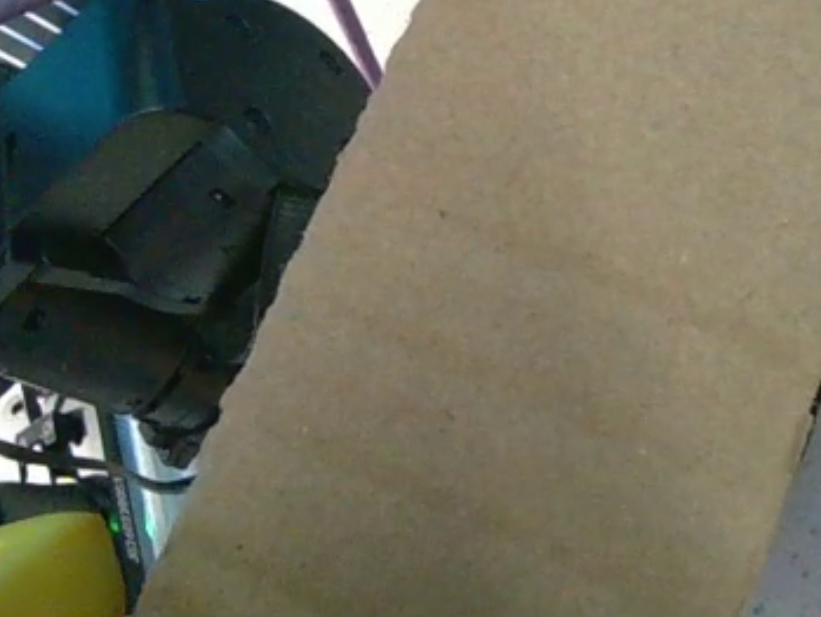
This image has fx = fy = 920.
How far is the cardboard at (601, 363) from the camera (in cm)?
9.1
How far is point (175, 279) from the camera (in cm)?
20.8
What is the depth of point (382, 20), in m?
0.49
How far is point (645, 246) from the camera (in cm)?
9.2
